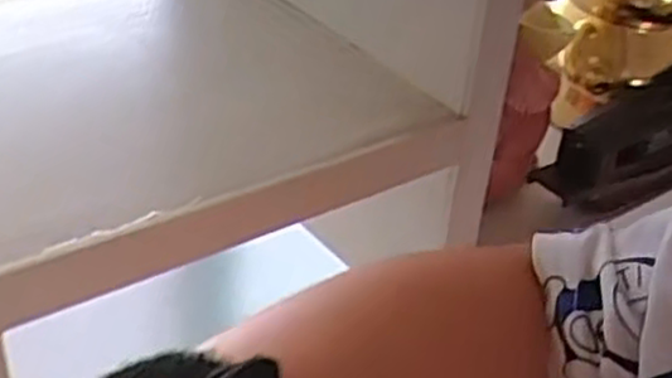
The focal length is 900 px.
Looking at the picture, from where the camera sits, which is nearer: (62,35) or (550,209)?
(62,35)

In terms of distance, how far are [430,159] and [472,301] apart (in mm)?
112

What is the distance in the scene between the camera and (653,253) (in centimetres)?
28.2

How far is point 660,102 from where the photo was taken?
0.510m

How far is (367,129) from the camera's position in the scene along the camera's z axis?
36.7 centimetres

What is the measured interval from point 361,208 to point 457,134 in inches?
2.12

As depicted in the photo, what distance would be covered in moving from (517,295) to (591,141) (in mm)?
227

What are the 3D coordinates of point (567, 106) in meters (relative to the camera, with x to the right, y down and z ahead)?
(0.156, -0.056, 0.600)

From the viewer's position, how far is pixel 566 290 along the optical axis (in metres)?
0.284

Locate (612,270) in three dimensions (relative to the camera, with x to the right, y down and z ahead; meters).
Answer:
(0.088, 0.026, 0.284)

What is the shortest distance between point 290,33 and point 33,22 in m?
0.120

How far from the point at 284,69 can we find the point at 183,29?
0.059 metres

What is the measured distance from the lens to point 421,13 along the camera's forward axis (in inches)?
21.40

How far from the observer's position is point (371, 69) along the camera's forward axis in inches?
16.28

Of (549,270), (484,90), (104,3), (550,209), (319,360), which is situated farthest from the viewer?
(550,209)

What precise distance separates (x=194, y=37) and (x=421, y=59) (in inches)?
8.07

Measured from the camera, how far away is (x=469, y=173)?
39.6 cm

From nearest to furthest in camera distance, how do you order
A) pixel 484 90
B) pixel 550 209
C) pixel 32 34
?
pixel 484 90
pixel 32 34
pixel 550 209

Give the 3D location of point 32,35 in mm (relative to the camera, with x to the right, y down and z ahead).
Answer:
(-137, -69, 416)

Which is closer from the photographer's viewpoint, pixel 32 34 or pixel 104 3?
pixel 32 34

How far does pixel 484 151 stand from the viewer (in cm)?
39.1

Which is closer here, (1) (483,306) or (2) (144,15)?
(1) (483,306)

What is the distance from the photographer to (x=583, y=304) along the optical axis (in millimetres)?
282
